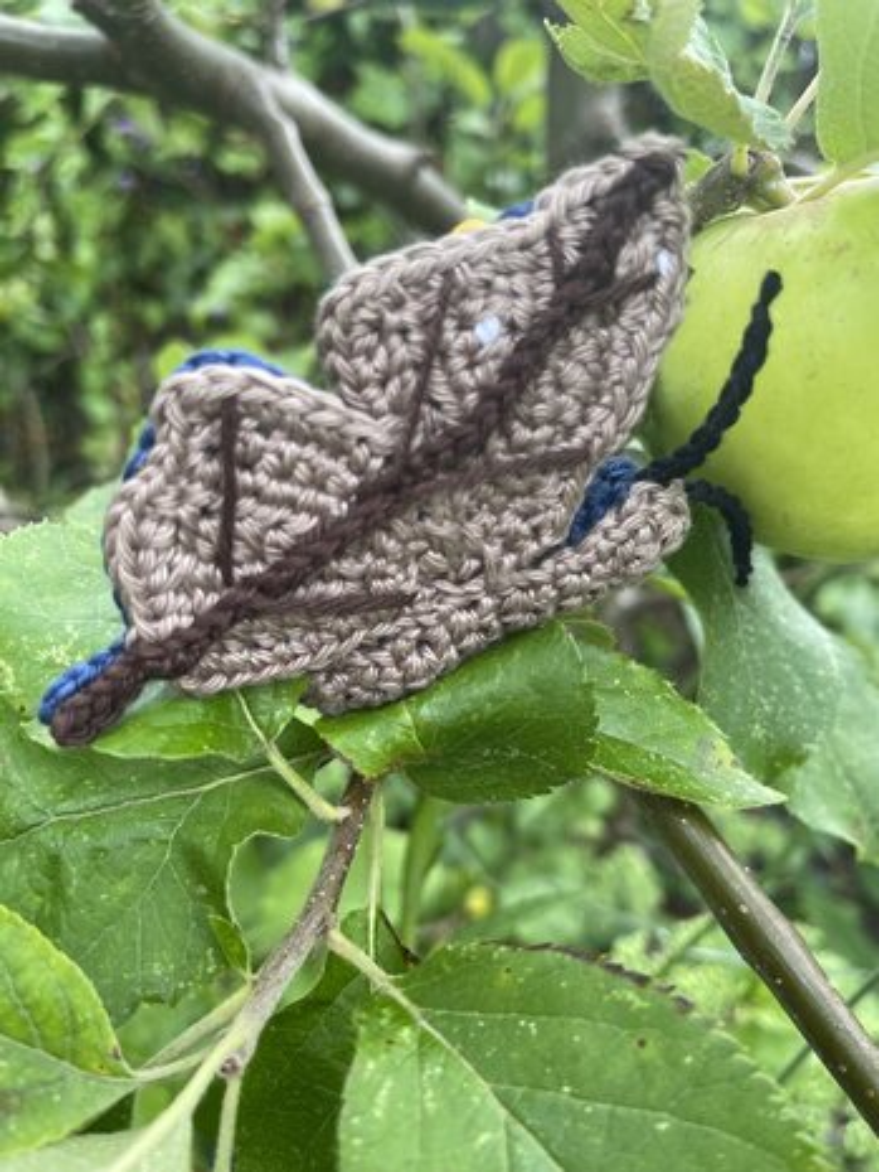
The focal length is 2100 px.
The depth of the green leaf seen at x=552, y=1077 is 35 cm.
